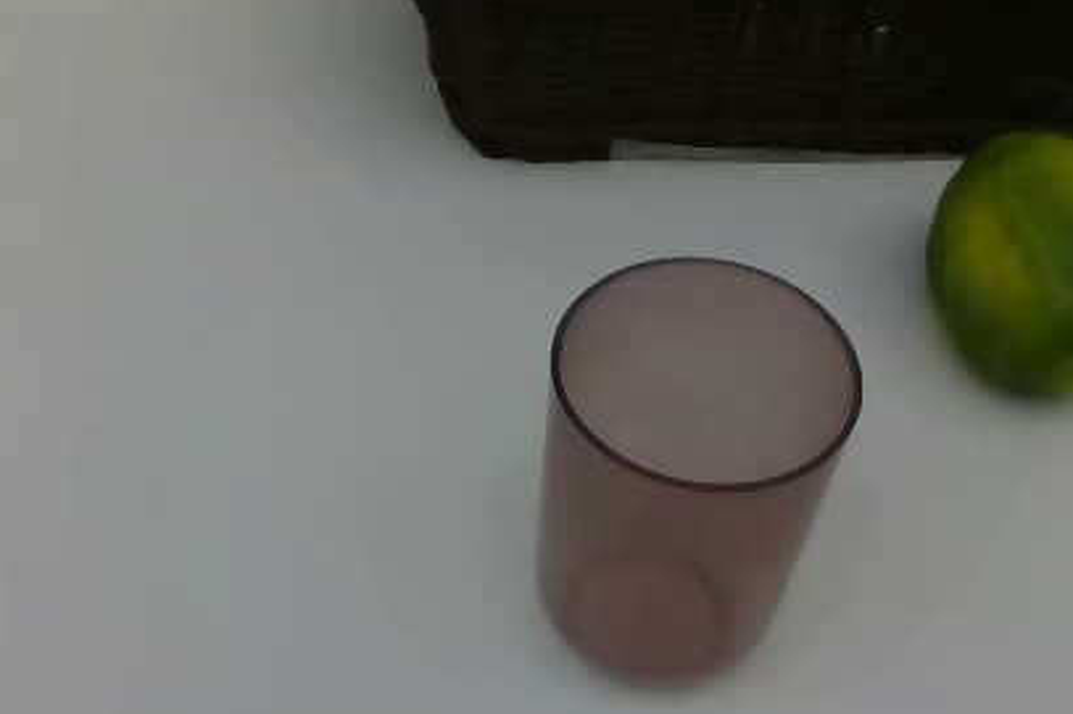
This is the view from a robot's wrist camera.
Consider the green fruit located at [1040, 246]. Is the dark basket located at [583, 30] to its right or its left in the image?
1: right 2: left
-> 2
As the frame is displayed, does the dark basket located at [583, 30] sit down or up from the mauve cup?
1: up 2: down
-> 1
To reach the mauve cup, which way would the green fruit located at [1040, 246] need to slide across the image, right or left?
1: left 2: right
-> 1
width of the mauve cup less than 14 cm?
1: Yes 2: No
-> 1
Which is it in the photo: is the green fruit located at [1040, 246] up or down from the dark basket located at [583, 30]?
1: up 2: down
-> 2
